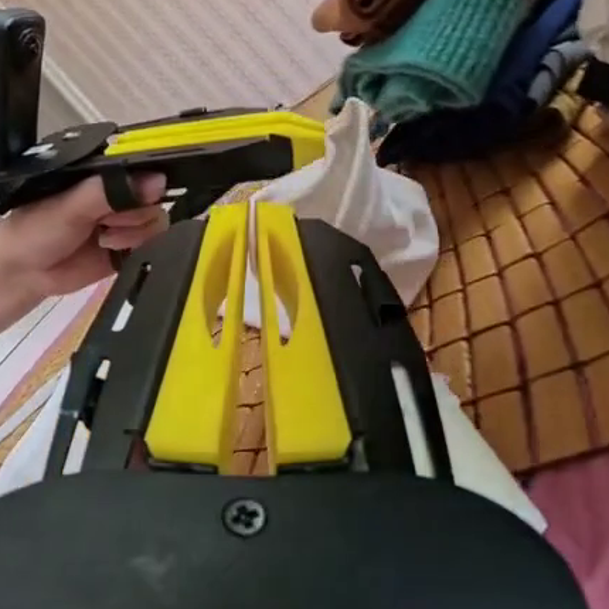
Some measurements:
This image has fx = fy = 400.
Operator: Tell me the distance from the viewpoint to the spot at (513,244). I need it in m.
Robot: around 0.260 m
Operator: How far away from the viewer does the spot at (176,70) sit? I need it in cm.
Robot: around 181.9 cm
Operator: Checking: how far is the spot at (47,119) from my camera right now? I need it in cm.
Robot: around 201.3 cm
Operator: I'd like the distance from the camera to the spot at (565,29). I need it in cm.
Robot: around 26.0 cm
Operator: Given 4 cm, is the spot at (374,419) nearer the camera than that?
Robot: no
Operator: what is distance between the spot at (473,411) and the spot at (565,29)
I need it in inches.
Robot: around 13.0 in
